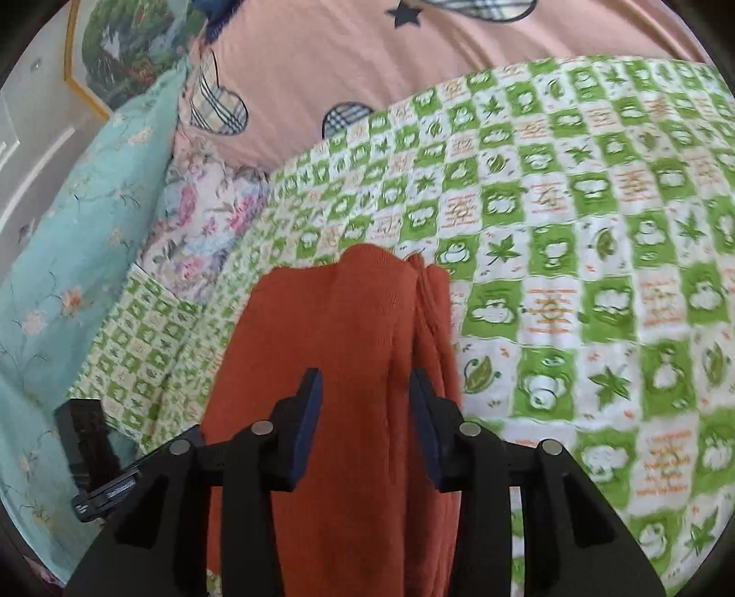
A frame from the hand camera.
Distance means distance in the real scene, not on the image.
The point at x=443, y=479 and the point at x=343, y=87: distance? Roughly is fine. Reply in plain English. Around 0.46 meters, point to point.
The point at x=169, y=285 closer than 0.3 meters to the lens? no
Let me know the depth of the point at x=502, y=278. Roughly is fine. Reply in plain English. I'd estimate 0.18 meters.
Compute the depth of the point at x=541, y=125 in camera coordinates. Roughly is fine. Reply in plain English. The depth is 0.20 meters.
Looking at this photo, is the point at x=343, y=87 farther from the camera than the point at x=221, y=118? no
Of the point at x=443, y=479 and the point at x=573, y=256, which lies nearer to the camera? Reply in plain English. Closer: the point at x=443, y=479
